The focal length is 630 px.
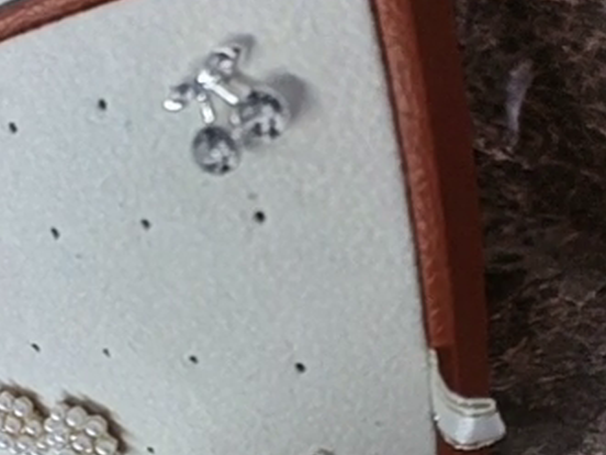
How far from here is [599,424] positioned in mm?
87

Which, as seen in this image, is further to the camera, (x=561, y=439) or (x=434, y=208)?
(x=561, y=439)

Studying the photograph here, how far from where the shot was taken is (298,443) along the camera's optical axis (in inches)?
2.97

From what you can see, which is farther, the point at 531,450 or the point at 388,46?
the point at 531,450

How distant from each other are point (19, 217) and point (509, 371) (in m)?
0.07

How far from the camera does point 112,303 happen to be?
0.08 m

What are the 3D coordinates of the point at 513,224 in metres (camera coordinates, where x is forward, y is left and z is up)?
(0.078, -0.027, 0.001)

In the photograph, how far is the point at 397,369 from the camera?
64 millimetres

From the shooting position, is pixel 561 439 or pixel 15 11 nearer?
pixel 15 11

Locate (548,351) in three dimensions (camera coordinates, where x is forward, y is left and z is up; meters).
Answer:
(0.085, -0.035, -0.017)

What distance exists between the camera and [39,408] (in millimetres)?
94

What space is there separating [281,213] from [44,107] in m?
0.03

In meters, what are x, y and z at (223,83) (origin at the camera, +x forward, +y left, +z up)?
(0.055, 0.007, 0.013)

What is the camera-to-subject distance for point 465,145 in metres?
0.07

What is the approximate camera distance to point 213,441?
0.267 ft

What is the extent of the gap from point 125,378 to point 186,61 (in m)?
0.05

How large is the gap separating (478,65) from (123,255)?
0.05 meters

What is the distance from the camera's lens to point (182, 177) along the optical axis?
2.48 inches

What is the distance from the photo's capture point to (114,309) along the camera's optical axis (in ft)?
0.25

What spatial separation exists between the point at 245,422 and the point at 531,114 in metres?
0.05
